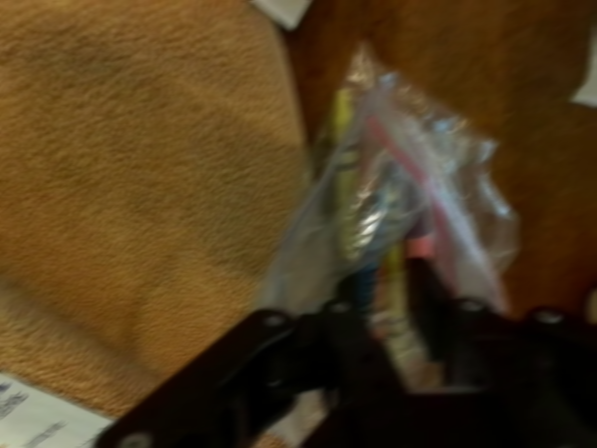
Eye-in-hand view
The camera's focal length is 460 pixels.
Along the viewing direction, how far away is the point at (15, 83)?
roughly 14.6 centimeters
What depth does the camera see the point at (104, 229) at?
roughly 16.7 centimeters
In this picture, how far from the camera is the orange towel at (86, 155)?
roughly 15.6 centimeters
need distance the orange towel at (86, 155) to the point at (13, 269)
roughly 5.3 centimeters
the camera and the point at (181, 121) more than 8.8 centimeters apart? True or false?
true
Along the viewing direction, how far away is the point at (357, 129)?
roughly 16.1 centimeters
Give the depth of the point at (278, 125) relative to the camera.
roughly 16.0 centimeters
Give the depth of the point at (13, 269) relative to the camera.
roughly 16.9 centimeters
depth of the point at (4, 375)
roughly 15.4 centimeters
